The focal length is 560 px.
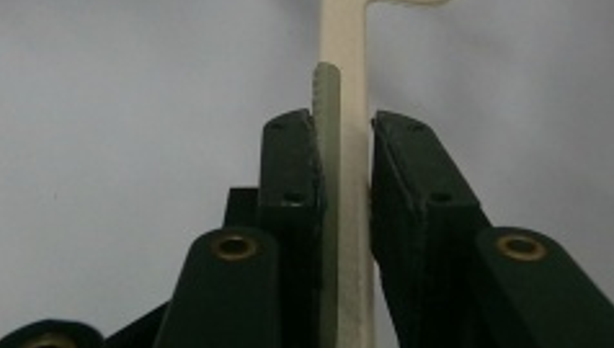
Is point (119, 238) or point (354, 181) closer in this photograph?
point (354, 181)

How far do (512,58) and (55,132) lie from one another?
0.14 meters

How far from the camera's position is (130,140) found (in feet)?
0.54

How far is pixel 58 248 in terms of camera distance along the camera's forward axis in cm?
15.7

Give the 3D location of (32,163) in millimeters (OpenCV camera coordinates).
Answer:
(-82, -3, 165)

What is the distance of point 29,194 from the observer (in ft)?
0.53

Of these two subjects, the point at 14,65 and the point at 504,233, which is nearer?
the point at 504,233

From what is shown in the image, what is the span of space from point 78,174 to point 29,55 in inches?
1.85

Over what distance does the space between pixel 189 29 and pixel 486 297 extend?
139 mm

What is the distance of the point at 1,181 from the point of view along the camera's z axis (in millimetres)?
164

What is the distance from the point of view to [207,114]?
16.7cm

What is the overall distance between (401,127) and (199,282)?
4.5 cm

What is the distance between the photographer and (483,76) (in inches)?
6.51

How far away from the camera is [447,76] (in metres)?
0.17

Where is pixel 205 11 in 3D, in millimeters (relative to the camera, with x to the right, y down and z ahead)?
(-33, -53, 178)

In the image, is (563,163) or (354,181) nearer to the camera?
(354,181)

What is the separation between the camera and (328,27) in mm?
105

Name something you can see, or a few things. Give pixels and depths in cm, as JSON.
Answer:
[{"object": "ribbed grey strip", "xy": [323, 106], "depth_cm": 9.6}]
